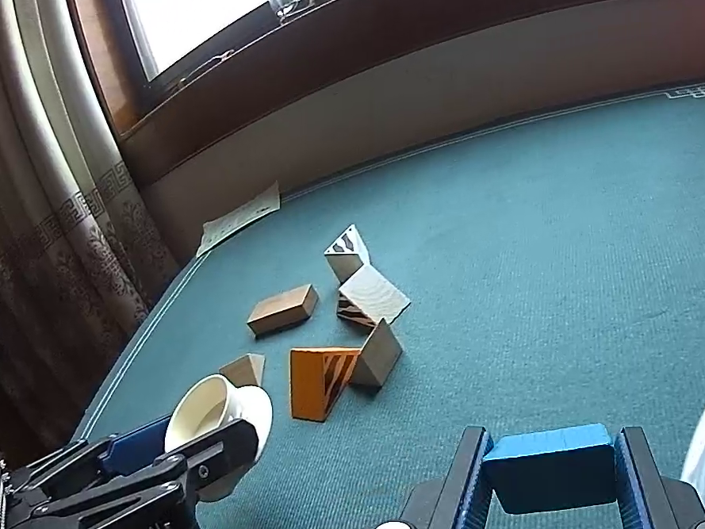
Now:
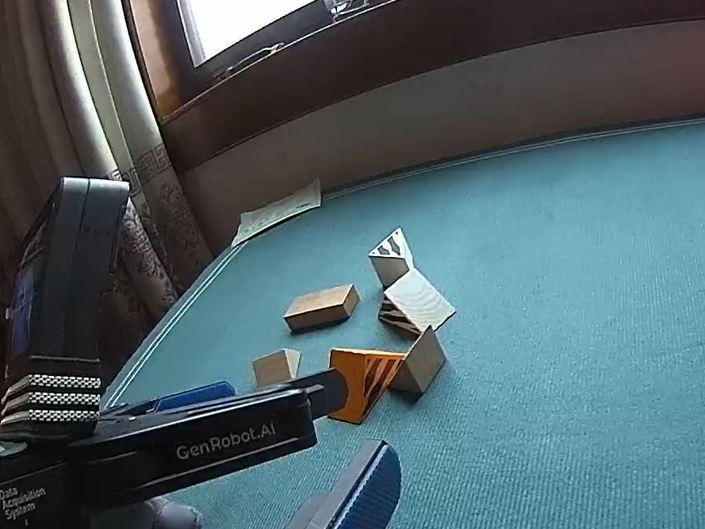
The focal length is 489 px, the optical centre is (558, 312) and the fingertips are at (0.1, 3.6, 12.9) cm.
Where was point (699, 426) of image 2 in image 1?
[652, 398]
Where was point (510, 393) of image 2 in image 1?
[464, 379]
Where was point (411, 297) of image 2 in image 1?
[366, 292]
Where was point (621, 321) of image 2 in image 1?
[571, 299]
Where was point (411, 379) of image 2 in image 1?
[369, 373]
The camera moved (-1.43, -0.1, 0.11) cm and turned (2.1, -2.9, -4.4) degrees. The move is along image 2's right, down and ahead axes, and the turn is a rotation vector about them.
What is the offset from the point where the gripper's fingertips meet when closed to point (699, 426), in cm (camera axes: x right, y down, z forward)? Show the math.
Same point in image 1: (652, 398)
Lens distortion: too large to triangulate
Depth: about 20.9 cm
Right of the camera: about 6.4 cm
Down from the camera: about 5.1 cm
Offset = (right, down, depth) - fingertips = (6.4, 5.1, 20.9) - (0.1, 3.6, 12.9) = (6.3, 1.5, 8.0) cm
Would the fingertips close on that exact spot? no
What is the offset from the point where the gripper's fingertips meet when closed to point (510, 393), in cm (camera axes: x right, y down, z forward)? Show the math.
Same point in image 1: (464, 379)
Lens distortion: small
Corrected for the turn = (464, 379) rotated by (-2.1, 2.9, 4.4) degrees = (483, 390)
Shift in x = 483 - 510 = -27 px
Pixels from centre = 483 - 558 = -75 px
Depth = (focal length * move right - pixels from centre * move ahead) / shift = (489 * (-1.43) - (-75) * 0.11) / (-27) = (-699.27 - (-8.25)) / (-27) = -691.02 / (-27) = 25.6 cm
Right of the camera = (x - centre x) * depth / focal length = (510 - 558) * 25.6 / 489 = -2.5 cm
Down from the camera = (y - centre y) * depth / focal length = (393 - 312) * 25.6 / 489 = 4.2 cm
Offset = (right, down, depth) - fingertips = (-2.5, 4.2, 25.6) - (0.1, 3.6, 12.9) = (-2.6, 0.6, 12.7) cm
Would the fingertips close on that exact spot? no
